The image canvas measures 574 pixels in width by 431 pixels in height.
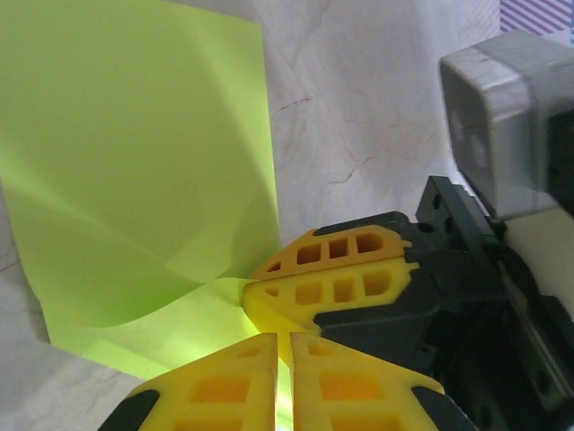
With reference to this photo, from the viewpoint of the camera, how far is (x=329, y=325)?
0.112 meters

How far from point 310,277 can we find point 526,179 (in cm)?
7.4

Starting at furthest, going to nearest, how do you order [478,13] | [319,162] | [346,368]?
1. [478,13]
2. [319,162]
3. [346,368]

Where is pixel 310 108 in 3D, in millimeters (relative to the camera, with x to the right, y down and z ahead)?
(12, -53, 177)

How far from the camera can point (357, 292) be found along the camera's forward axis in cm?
11.9

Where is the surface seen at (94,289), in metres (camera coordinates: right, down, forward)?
(-0.056, 0.022, 0.102)

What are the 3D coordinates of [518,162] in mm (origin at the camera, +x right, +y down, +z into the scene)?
(57, -13, 88)

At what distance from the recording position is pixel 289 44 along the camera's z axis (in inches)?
6.44

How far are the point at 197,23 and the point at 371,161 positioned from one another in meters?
0.137

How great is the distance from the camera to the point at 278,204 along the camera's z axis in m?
0.161

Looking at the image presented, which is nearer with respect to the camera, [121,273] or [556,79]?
[556,79]

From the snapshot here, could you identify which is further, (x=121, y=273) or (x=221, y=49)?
(x=221, y=49)

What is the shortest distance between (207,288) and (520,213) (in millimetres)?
104

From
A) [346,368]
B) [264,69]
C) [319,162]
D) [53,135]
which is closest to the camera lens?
[346,368]

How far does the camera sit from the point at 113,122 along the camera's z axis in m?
0.104

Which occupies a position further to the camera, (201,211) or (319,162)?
(319,162)

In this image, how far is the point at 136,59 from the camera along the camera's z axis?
109 millimetres

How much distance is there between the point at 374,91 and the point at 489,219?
122 millimetres

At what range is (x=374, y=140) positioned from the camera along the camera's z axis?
228mm

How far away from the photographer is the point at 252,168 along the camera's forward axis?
148 mm

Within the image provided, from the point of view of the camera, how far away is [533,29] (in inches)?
21.47

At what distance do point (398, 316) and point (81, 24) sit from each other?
4.88 inches

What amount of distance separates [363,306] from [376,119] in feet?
0.497
